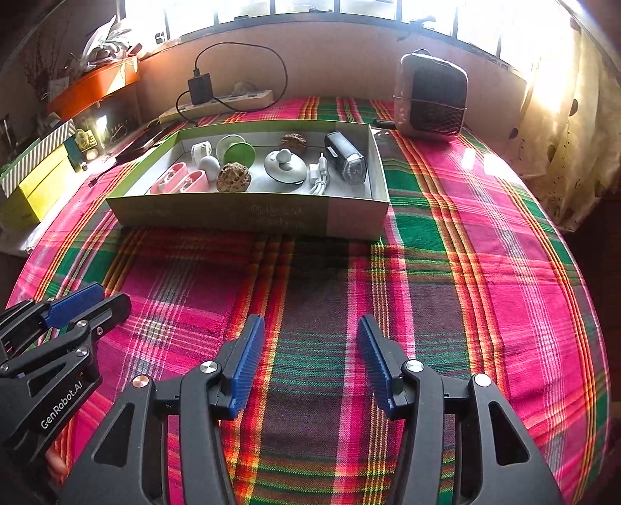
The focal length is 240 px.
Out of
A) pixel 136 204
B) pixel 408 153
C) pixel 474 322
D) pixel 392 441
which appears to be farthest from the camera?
pixel 408 153

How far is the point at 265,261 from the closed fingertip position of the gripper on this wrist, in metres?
0.053

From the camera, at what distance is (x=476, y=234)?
0.171m

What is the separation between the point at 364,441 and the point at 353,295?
0.272ft

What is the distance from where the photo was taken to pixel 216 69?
0.406 metres

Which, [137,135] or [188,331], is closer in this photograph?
[188,331]

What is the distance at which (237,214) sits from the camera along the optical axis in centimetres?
15.8

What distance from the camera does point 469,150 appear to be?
29.5 cm

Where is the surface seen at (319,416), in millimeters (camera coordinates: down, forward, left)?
(74, 97, -5)

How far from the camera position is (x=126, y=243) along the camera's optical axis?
0.170 metres

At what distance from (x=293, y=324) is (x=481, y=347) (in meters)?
0.117

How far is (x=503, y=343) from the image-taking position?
0.361ft

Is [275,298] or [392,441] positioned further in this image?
[275,298]

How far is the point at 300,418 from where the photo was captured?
0.096 metres

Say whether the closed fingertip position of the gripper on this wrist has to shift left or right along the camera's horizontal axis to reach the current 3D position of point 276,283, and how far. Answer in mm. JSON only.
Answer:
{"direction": "left", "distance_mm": 21}

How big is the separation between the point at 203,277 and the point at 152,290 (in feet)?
0.138

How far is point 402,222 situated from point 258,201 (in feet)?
0.362

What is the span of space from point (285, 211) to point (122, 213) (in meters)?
0.158

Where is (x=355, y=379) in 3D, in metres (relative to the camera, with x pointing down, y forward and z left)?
(0.060, 0.108, -0.024)

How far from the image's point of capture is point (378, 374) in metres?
0.081

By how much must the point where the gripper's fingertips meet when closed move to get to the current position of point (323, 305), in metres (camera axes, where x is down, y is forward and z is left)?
(-0.010, 0.006, -0.008)

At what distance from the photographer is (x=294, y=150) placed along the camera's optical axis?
0.227m

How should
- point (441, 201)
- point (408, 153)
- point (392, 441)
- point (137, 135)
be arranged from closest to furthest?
point (392, 441)
point (441, 201)
point (408, 153)
point (137, 135)

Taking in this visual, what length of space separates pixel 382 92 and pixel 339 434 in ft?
1.997

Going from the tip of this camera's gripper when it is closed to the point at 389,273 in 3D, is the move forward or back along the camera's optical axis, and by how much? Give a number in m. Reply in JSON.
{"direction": "forward", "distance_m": 0.019}

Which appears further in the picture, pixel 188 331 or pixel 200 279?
pixel 200 279

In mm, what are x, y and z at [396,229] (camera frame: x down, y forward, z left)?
(-24, 173, -67)
